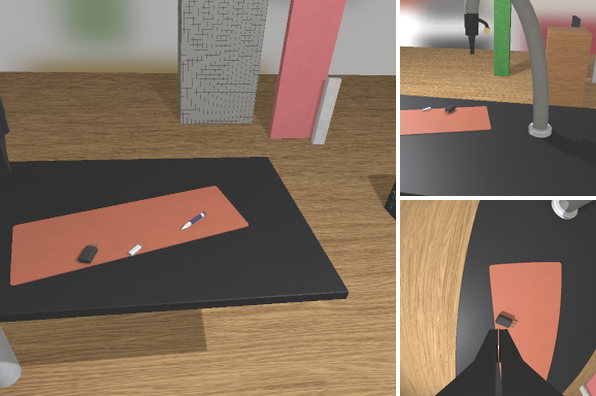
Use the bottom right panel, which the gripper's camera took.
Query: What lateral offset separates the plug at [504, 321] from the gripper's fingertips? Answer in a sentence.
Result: That's 0.8 inches to the right.
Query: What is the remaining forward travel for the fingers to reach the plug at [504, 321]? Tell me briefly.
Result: Roughly 9.5 inches ahead of the tips.
